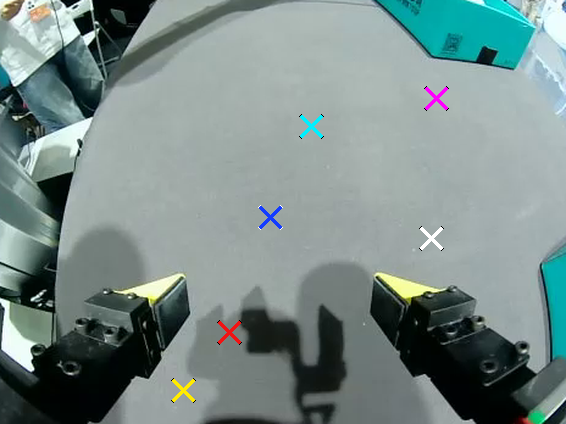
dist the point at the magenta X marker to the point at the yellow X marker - 48.9cm
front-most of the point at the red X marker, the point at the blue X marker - The point at the red X marker
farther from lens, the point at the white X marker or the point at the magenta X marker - The point at the magenta X marker
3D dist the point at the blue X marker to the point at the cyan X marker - 12.6cm
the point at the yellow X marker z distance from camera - 18.8cm
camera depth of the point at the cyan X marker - 29.8cm
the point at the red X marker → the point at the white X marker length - 21.7cm
